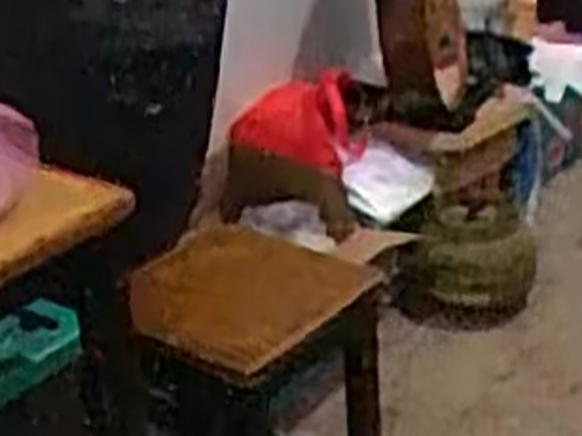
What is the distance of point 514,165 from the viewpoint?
2.49 meters

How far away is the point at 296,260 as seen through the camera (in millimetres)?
1819

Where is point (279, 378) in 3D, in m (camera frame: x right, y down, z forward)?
(-0.016, 0.231, 1.885)

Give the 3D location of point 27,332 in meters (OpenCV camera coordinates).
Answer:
(-0.307, 0.135, 1.544)

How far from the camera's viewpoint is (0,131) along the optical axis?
1384mm

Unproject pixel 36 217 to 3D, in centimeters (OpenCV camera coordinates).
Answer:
(-26.3, 0.0, 138.0)

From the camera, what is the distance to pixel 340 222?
2.30 m

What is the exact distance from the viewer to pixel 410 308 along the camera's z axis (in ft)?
8.57

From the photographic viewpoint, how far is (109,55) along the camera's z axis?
1.83 metres

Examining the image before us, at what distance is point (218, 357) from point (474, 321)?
2.975 feet

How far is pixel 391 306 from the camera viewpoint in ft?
8.57

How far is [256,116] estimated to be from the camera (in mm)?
2408

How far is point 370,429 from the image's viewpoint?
185.0 centimetres
